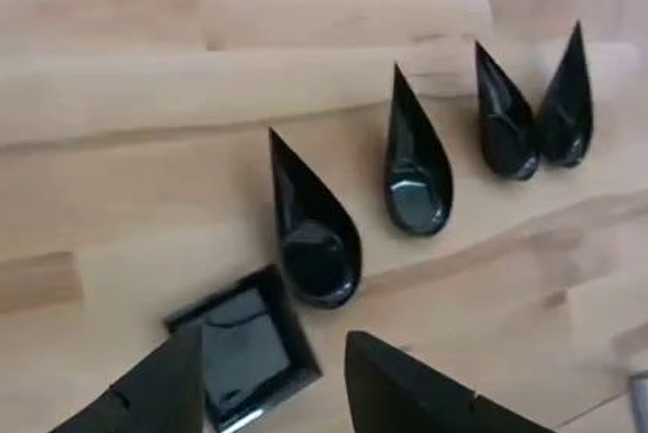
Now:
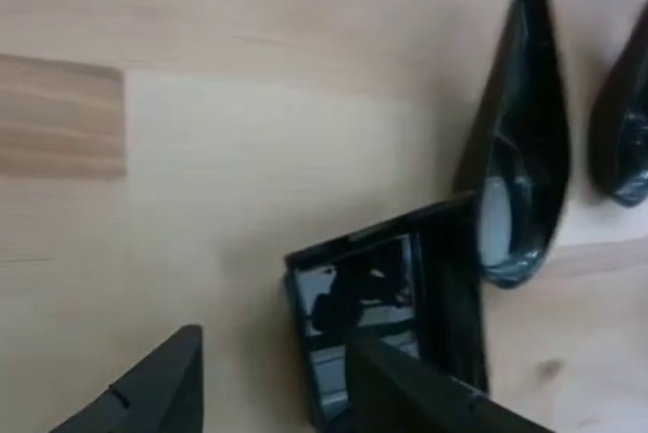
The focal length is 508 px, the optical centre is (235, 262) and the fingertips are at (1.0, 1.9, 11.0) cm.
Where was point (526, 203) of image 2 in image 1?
[341, 251]
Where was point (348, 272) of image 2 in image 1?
[218, 315]
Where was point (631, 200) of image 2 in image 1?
[430, 232]
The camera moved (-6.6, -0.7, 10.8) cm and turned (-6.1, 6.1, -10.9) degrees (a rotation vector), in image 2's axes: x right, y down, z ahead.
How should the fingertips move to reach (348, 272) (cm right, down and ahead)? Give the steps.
Same point in image 1: (218, 315)
Lens distortion: small
Without the rotation = (218, 315) rotated by (6.1, -6.1, 10.9) degrees = (159, 252)
Disparity in x = 159 − 348 = -189 px
Pixels from centre = 159 − 235 = -76 px
Depth = (focal length × move right − pixels from centre × move ahead) / disparity = (508 × (-6.6) − (-76) × 10.8) / (-189) = (-3352.8 − (-820.8)) / (-189) = -2532 / (-189) = 13.4 cm
Right of the camera = (x − centre x) × depth / focal length = (348 − 235) × 13.4 / 508 = 3.0 cm
Down from the camera = (y − centre y) × depth / focal length = (272 − 262) × 13.4 / 508 = 0.3 cm
Offset = (right, down, depth) − fingertips = (3.0, 0.3, 13.4) − (1.0, 1.9, 11.0) = (2.0, -1.6, 2.4) cm
Is that point where the fingertips would close? no
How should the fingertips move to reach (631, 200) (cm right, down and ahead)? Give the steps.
Same point in image 1: (430, 232)
Lens distortion: small
Without the rotation = (430, 232) rotated by (6.1, -6.1, 10.9) degrees = (379, 211)
Disparity in x = 379 − 631 = -252 px
Pixels from centre = 379 − 235 = 144 px
Depth = (focal length × move right − pixels from centre × move ahead) / disparity = (508 × (-6.6) − 144 × 10.8) / (-252) = (-3352.8 − 1555.2) / (-252) = -4908 / (-252) = 19.5 cm
Right of the camera ≈ 15.4 cm
Down from the camera ≈ -2.4 cm
Offset = (right, down, depth) − fingertips = (15.4, -2.4, 19.5) − (1.0, 1.9, 11.0) = (14.4, -4.3, 8.5) cm
Is that point where the fingertips would close? no
